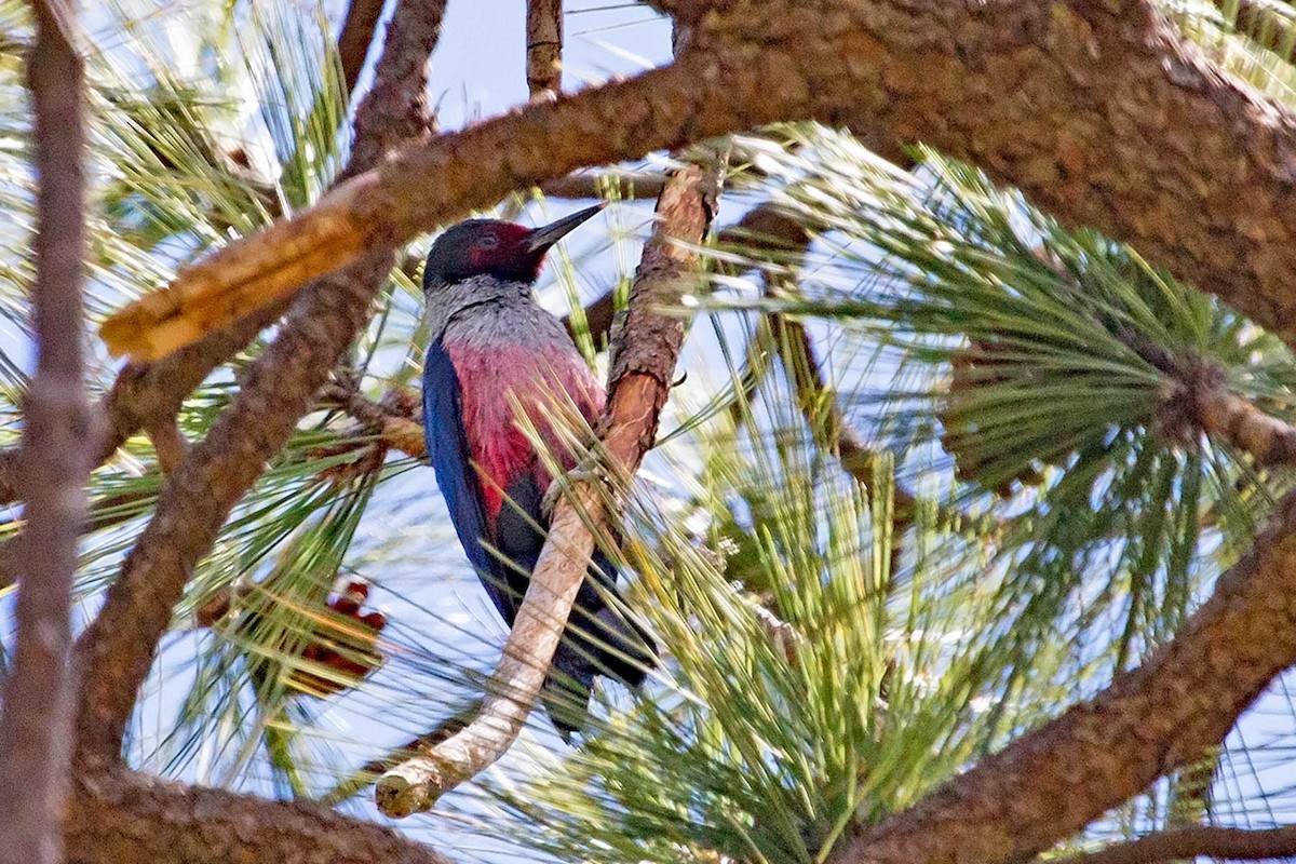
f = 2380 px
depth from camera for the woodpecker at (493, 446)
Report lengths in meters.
1.253 m.
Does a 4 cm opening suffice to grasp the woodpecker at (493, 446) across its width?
No.
